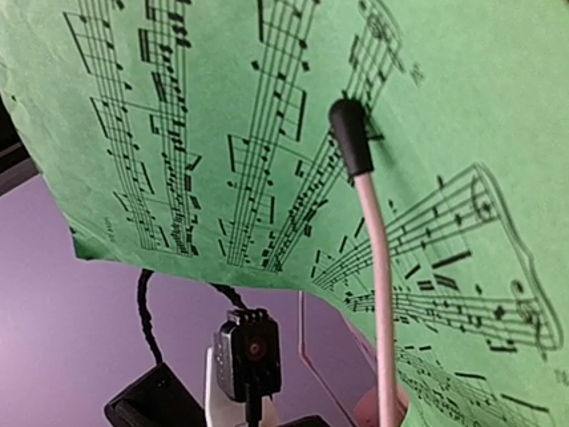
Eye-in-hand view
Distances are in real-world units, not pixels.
- Find the distance between the point at (153,321) and the point at (88,326).
- 4.7 inches
- Please determine how far apart the point at (259,375) and the point at (214,409) are.
- 1.5 inches
- If I'm looking through this camera, how far away is the point at (153,321)?
- 30.7 inches
- What's the camera depth reading for the point at (259,375)?
- 9.9 inches
